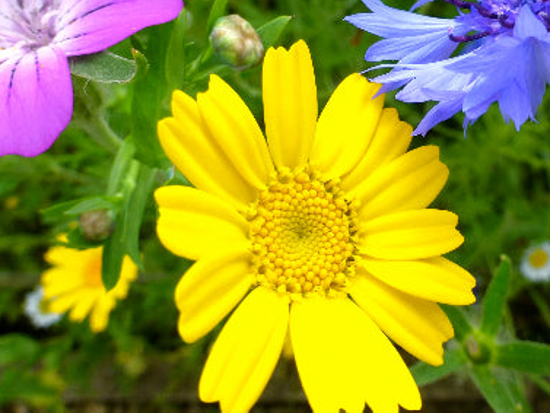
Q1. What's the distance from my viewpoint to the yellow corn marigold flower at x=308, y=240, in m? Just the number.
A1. 0.133

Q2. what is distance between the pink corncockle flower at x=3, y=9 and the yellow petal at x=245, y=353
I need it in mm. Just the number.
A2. 54

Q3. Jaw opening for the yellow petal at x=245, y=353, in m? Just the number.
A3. 0.007

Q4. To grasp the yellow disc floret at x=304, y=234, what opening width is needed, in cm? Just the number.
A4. 1.3

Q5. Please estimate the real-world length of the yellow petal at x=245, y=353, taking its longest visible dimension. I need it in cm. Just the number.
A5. 1.5

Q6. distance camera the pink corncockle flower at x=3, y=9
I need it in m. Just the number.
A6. 0.140

